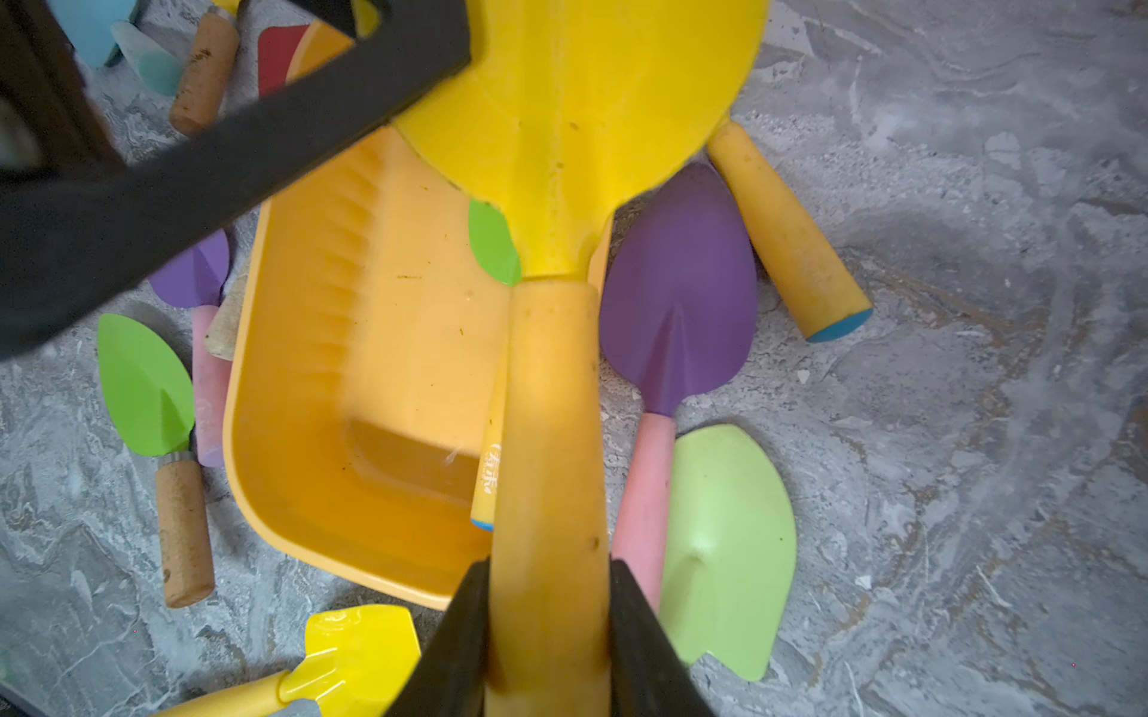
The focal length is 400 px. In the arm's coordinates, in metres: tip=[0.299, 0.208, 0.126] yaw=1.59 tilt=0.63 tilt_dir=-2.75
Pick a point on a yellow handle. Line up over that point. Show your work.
Yellow handle: pixel (547, 668)
Where the gripper would land: (553, 582)
Offset right in the image ≈ 0.007 m
Offset up in the image ≈ -0.001 m
Image right, in the arm's axes = (cos(yaw), sin(yaw)) = (cos(1.59), sin(1.59)) = (-0.019, 1.000)
Image up, in the arm's axes = (-sin(yaw), cos(yaw)) = (-1.000, -0.019)
Move = offset right × image right + offset up × image up = 0.007 × (-0.019, 1.000) + (-0.001) × (-1.000, -0.019) = (0.001, 0.007) m
Goal = tip + move = (0.299, 0.208) + (0.001, 0.007) = (0.300, 0.215) m
Length of the move = √(0.001² + 0.007²) = 0.007 m
Already lined up (within 0.02 m)? 0.007 < 0.02, so yes
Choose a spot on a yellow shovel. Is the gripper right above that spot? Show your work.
Yellow shovel: pixel (595, 91)
Where the gripper would land: (553, 582)
Offset right in the image ≈ 0.014 m
Offset up in the image ≈ 0.101 m
Image right, in the arm's axes = (cos(yaw), sin(yaw)) = (cos(1.59), sin(1.59)) = (-0.019, 1.000)
Image up, in the arm's axes = (-sin(yaw), cos(yaw)) = (-1.000, -0.019)
Move = offset right × image right + offset up × image up = 0.014 × (-0.019, 1.000) + 0.101 × (-1.000, -0.019) = (-0.101, 0.012) m
Goal = tip + move = (0.299, 0.208) + (-0.101, 0.012) = (0.198, 0.220) m
Length of the move = √((-0.101)² + 0.012²) = 0.102 m
Lined up (within 0.02 m)? 0.102 ≥ 0.02, so no
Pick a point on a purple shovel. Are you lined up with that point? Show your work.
Purple shovel: pixel (679, 292)
Where the gripper would land: (553, 582)
Offset right in the image ≈ 0.036 m
Offset up in the image ≈ 0.091 m
Image right, in the arm's axes = (cos(yaw), sin(yaw)) = (cos(1.59), sin(1.59)) = (-0.019, 1.000)
Image up, in the arm's axes = (-sin(yaw), cos(yaw)) = (-1.000, -0.019)
Move = offset right × image right + offset up × image up = 0.036 × (-0.019, 1.000) + 0.091 × (-1.000, -0.019) = (-0.092, 0.034) m
Goal = tip + move = (0.299, 0.208) + (-0.092, 0.034) = (0.207, 0.242) m
Length of the move = √((-0.092)² + 0.034²) = 0.098 m
Lined up (within 0.02 m)? 0.098 ≥ 0.02, so no
